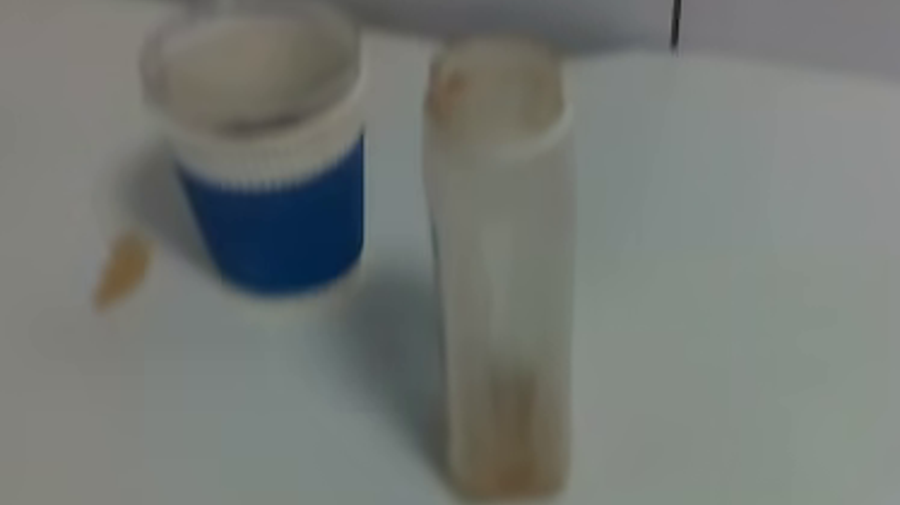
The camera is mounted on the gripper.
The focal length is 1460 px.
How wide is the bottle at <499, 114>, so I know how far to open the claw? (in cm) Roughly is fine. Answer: Looks like 4 cm.
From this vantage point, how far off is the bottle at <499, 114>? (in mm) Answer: It's about 388 mm away.
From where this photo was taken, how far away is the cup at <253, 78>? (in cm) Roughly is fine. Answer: About 51 cm from the camera.
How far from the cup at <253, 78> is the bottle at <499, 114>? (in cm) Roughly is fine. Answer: It comes to 16 cm.
